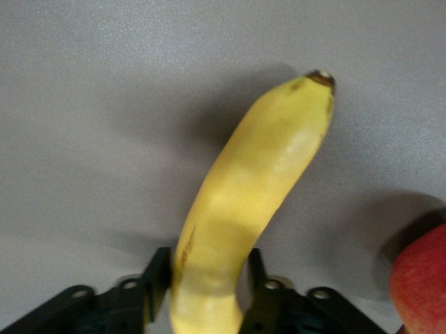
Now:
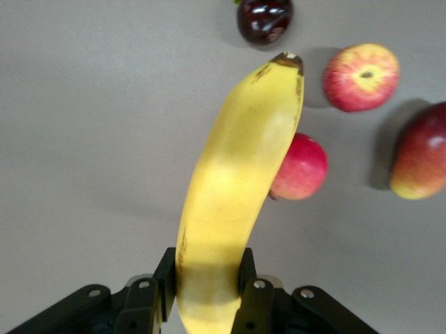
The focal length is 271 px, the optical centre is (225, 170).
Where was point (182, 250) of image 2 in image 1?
moved
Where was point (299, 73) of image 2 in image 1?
moved
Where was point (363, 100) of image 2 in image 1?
out of view
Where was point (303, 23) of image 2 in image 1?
out of view
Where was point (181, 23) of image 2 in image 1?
out of view
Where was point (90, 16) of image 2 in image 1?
out of view
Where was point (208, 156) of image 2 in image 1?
moved
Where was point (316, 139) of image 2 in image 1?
out of view
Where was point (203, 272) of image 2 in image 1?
moved
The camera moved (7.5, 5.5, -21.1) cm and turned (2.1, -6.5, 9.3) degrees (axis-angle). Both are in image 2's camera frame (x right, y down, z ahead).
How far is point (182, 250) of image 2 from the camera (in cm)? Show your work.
Match in image 1: it moved, so can't triangulate
Depth: about 13.1 cm
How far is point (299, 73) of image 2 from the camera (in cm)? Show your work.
Match in image 1: it moved, so can't triangulate
Depth: about 11.3 cm
